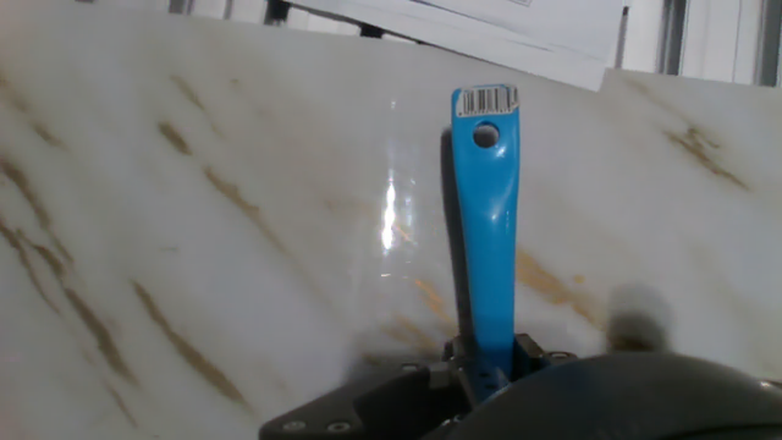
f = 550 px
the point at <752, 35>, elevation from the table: 0cm
